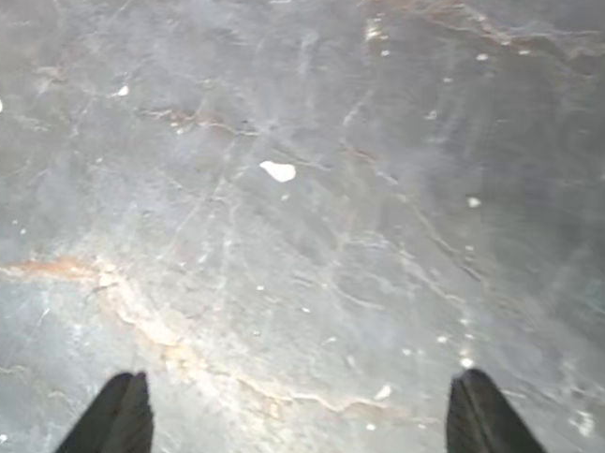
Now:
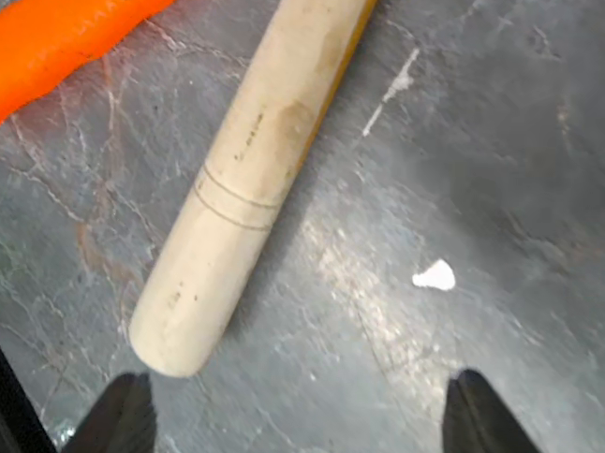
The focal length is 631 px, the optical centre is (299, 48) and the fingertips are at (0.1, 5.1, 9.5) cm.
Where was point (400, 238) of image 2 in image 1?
out of view
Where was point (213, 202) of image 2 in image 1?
out of view
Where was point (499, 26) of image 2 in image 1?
out of view
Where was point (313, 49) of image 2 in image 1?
out of view
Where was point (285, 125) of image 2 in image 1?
out of view
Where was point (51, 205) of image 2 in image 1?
out of view
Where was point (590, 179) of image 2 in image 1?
[68, 22]
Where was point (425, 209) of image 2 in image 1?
out of view
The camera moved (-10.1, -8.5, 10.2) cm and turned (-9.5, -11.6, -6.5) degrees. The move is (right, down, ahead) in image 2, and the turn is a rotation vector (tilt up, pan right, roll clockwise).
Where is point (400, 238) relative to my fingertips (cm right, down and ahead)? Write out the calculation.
Match in image 1: out of view, so can't triangulate
Estimated depth: about 16.2 cm
Right of the camera: about 2.6 cm
Down from the camera: about 4.6 cm
From the fingertips = (right, down, depth) - fingertips = (2.6, 4.6, 16.2) - (0.1, 5.1, 9.5) = (2.5, -0.5, 6.7) cm
Would closing now pinch that exact spot? no
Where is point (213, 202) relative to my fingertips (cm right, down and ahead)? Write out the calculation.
Match in image 1: out of view, so can't triangulate
Estimated depth: about 15.7 cm
Right of the camera: about -2.2 cm
Down from the camera: about 3.6 cm
From the fingertips = (right, down, depth) - fingertips = (-2.2, 3.6, 15.7) - (0.1, 5.1, 9.5) = (-2.3, -1.5, 6.2) cm
Would closing now pinch that exact spot? no
